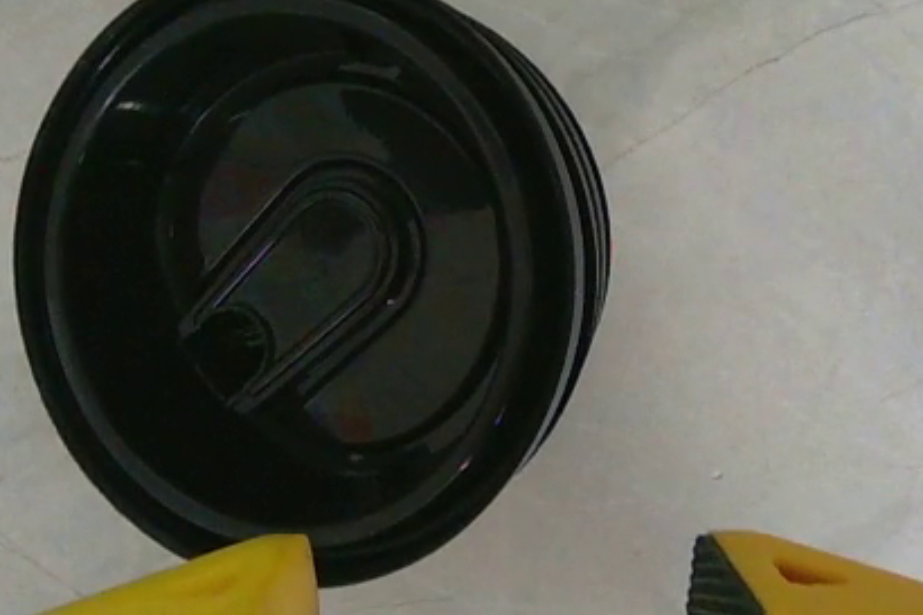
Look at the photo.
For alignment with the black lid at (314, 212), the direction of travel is left.
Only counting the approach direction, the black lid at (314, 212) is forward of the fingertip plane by 6.5 centimeters.
